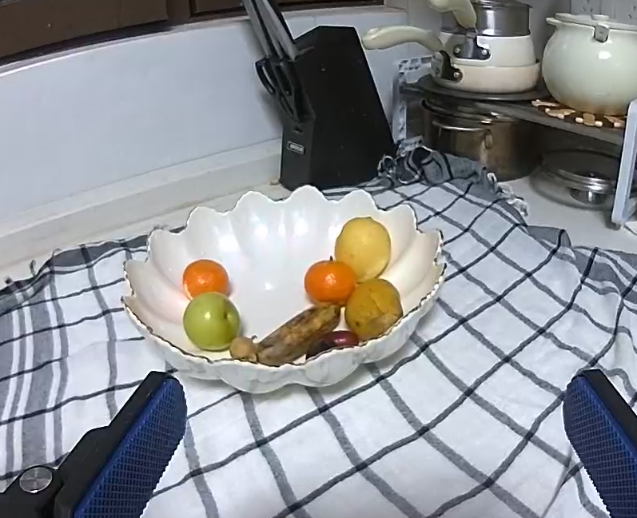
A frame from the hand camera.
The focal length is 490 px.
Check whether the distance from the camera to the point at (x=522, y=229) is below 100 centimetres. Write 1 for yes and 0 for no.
1
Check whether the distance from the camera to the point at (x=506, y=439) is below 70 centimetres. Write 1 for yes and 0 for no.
1
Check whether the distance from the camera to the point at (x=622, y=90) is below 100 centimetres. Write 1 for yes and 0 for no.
1
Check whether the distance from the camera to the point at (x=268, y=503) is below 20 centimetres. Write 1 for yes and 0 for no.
0
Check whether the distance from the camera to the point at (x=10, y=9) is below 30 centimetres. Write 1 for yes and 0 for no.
0
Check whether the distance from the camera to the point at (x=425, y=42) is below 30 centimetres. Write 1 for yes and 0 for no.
0
